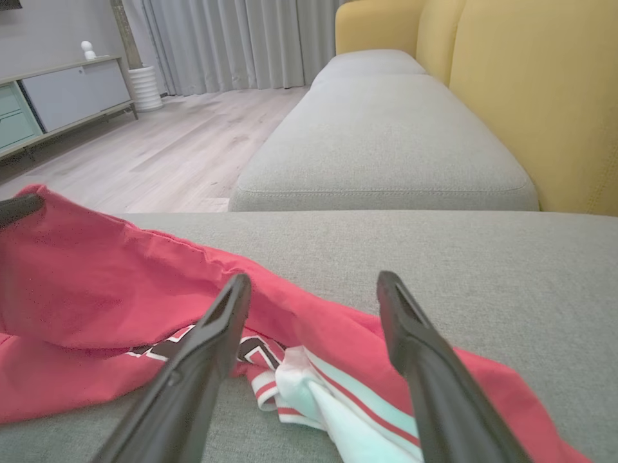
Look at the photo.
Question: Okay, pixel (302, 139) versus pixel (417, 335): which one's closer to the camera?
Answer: pixel (417, 335)

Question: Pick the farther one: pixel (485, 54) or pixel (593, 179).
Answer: pixel (485, 54)

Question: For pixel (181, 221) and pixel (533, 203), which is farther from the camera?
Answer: pixel (533, 203)

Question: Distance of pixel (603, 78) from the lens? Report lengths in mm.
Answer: 434

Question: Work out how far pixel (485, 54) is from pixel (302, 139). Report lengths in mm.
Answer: 628

